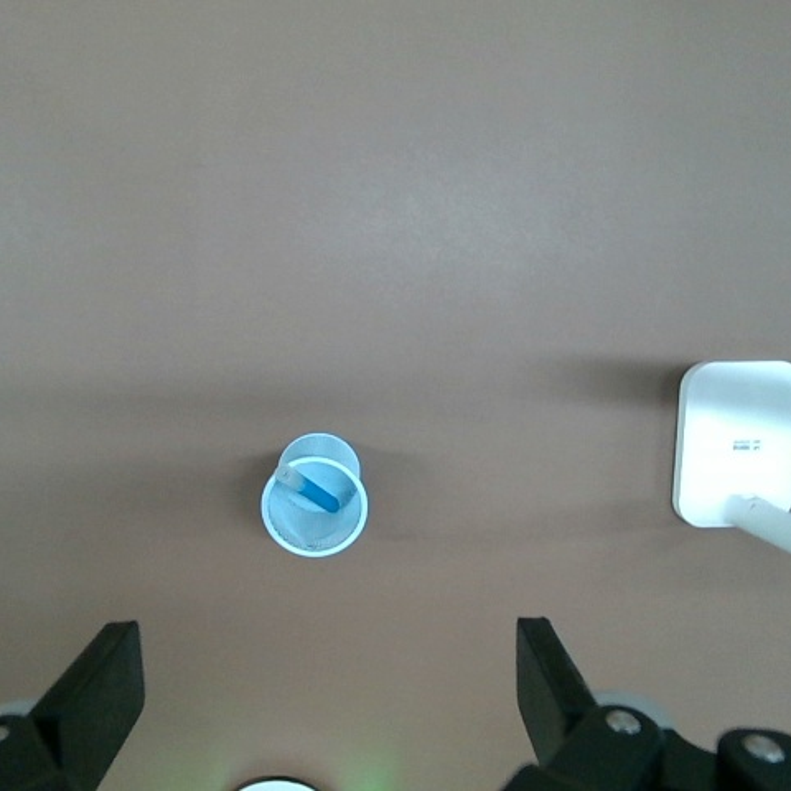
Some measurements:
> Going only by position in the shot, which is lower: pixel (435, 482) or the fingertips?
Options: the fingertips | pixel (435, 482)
the fingertips
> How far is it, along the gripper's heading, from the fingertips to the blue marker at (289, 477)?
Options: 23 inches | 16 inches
16 inches
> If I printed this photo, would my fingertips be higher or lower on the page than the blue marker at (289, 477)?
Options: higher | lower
lower
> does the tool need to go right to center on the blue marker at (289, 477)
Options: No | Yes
No
